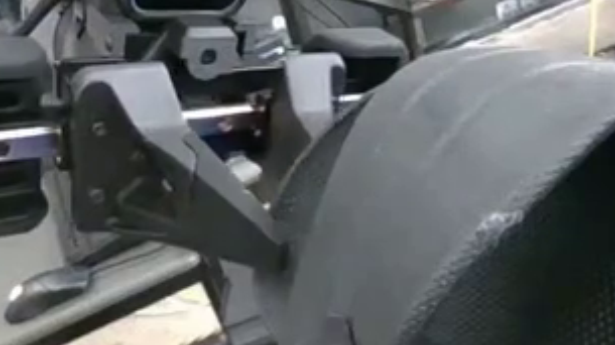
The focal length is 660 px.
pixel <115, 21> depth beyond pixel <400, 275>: 11.6 cm
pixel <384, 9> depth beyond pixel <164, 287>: 158.9 cm
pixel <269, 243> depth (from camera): 15.8 cm
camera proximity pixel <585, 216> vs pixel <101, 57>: Pixel <585, 216>
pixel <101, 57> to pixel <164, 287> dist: 71.7 cm
